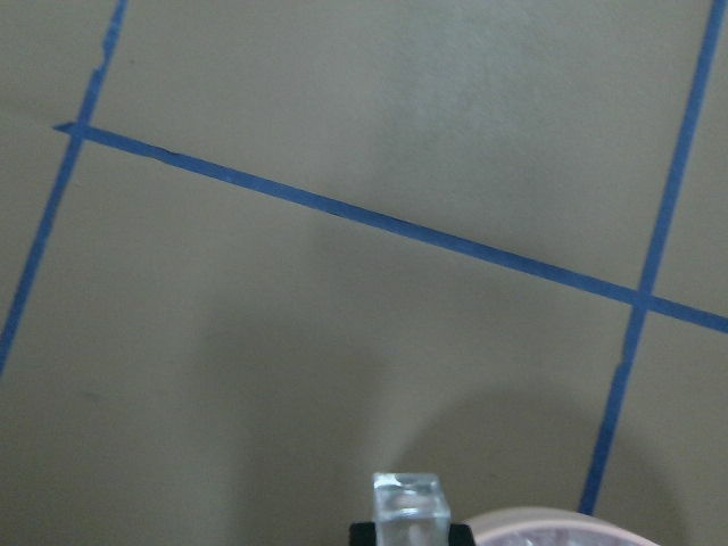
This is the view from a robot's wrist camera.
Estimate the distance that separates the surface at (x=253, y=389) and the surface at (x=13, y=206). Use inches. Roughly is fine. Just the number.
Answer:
8
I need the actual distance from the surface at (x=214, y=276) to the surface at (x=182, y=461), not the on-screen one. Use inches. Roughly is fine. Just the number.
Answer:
5
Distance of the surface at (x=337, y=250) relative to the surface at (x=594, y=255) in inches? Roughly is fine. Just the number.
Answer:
7
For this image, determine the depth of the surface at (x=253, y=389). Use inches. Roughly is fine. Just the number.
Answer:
14
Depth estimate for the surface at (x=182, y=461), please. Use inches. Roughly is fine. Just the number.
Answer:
14
